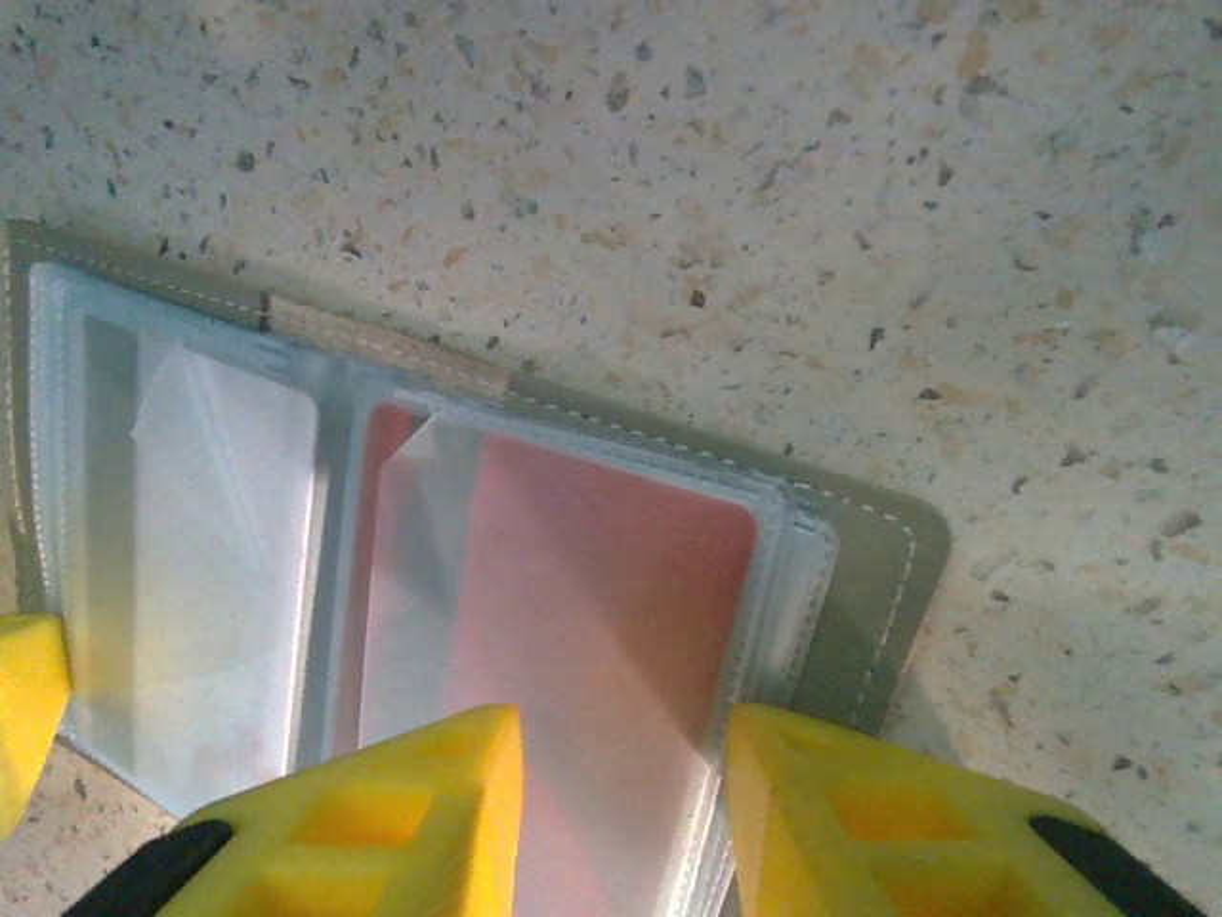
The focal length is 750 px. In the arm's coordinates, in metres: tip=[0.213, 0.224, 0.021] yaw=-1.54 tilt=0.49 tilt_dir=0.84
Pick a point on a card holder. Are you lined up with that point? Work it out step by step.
Card holder: pixel (869, 593)
Where the gripper would land: (645, 717)
Error right in the picture ~ 0.029 m
Error up in the picture ~ 0.019 m
Picture right, in the arm's axes = (cos(yaw), sin(yaw)) = (cos(-1.54), sin(-1.54)) = (0.031, -1.000)
Picture up, in the arm's axes = (-sin(yaw), cos(yaw)) = (1.000, 0.031)
Move = error right * picture right + error up * picture up = 0.029 * (0.031, -1.000) + 0.019 * (1.000, 0.031) = (0.020, -0.028) m
New position = tip + move = (0.213, 0.224) + (0.020, -0.028) = (0.233, 0.196) m
Distance to move = sqrt(0.020**2 + (-0.028)**2) = 0.034 m
Lined up (within 0.02 m)? 0.034 >= 0.02, so no
